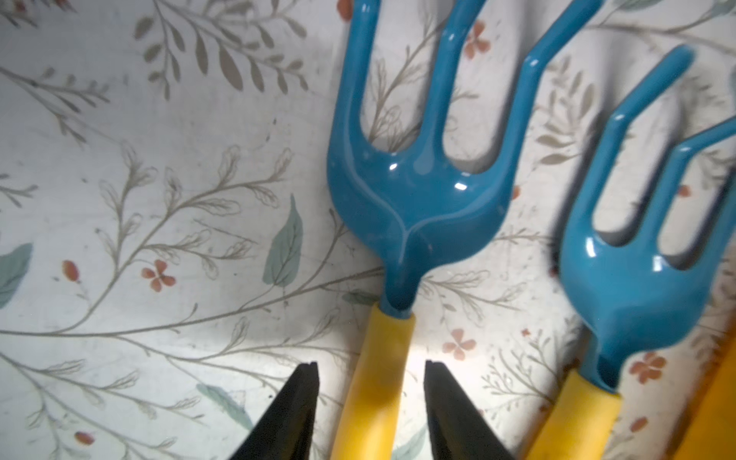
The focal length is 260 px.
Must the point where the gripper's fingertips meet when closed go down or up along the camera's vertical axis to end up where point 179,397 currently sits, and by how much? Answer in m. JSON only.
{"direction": "down", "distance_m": 0.018}

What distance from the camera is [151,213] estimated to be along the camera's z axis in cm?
9.9

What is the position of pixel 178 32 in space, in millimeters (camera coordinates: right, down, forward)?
(-66, -65, 90)

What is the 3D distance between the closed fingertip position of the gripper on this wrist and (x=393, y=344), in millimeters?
14

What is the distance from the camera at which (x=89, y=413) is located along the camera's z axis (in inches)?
4.39

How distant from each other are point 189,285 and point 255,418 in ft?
0.21

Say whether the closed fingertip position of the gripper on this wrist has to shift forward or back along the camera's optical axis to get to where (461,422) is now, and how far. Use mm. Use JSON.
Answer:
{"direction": "back", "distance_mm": 29}

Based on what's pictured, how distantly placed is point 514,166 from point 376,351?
0.277 feet

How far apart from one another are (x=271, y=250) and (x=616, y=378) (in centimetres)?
15.1

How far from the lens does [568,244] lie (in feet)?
0.34

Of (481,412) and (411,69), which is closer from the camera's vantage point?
(411,69)

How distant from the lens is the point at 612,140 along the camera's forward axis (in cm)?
9.8

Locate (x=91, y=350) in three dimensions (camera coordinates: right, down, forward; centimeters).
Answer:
(-11.5, 4.7, 10.7)

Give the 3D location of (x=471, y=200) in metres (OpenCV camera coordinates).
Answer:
(0.040, -0.010, 0.099)

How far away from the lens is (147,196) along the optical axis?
0.322 feet

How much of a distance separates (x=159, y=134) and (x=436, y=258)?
0.368 feet

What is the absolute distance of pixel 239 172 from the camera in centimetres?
9.9

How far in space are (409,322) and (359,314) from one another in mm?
23

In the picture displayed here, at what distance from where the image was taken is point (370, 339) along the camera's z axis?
0.328 feet

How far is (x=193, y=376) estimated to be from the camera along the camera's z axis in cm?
11.1

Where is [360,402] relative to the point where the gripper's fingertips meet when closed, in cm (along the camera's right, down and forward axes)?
(-0.3, 1.3, 0.5)

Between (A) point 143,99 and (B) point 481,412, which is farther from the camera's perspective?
(B) point 481,412

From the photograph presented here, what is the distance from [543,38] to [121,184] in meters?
0.16

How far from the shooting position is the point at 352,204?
3.88 inches
